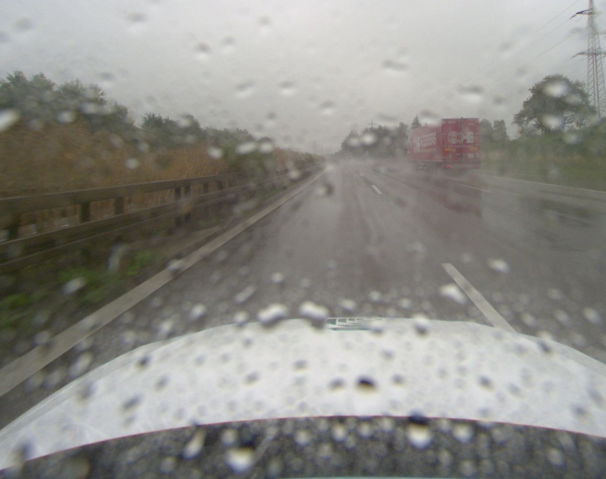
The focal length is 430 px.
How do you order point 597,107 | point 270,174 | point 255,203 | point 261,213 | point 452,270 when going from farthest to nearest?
1. point 597,107
2. point 270,174
3. point 255,203
4. point 261,213
5. point 452,270

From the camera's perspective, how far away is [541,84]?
6771 cm

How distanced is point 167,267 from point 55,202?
200 cm

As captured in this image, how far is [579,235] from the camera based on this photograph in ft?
24.5

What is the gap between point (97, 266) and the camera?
5.94 metres

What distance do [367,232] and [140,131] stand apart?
70941 millimetres

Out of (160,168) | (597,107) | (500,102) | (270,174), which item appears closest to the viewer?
(160,168)

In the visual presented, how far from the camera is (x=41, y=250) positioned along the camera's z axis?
17.2 feet

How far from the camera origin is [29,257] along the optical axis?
5018 millimetres

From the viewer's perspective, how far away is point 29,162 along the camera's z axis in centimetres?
630

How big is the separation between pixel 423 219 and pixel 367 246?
72.2ft

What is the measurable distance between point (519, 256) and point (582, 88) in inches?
3013

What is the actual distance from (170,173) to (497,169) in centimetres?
2330

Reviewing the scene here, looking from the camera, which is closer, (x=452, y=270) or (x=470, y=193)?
(x=452, y=270)

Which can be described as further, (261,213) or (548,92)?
(548,92)

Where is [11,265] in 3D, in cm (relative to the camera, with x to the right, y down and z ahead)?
(-285, 20, 467)

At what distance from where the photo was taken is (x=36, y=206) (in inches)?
211

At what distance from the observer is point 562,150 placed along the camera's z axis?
33461 millimetres

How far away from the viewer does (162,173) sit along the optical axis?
1027 centimetres

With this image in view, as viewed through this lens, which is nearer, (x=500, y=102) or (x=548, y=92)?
(x=500, y=102)

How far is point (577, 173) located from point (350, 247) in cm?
2666

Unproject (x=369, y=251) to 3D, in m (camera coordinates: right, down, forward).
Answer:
(1.10, 0.16, 7.04)

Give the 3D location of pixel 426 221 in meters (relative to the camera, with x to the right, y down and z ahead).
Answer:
(8.23, -1.22, 28.15)
